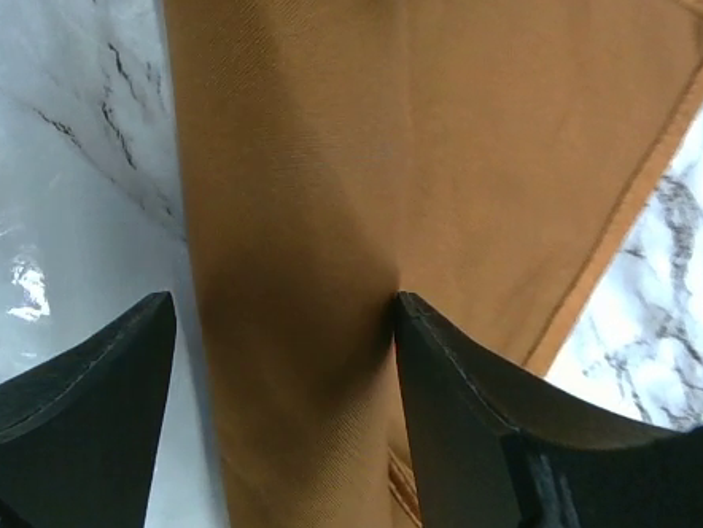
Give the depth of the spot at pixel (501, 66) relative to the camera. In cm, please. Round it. 18 cm
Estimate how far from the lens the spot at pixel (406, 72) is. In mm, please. 163 mm
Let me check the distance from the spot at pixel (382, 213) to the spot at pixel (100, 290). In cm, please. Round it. 8 cm
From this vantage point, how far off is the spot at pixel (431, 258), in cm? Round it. 19 cm
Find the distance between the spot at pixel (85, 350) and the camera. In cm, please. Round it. 10 cm
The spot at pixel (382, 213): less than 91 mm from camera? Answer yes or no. No
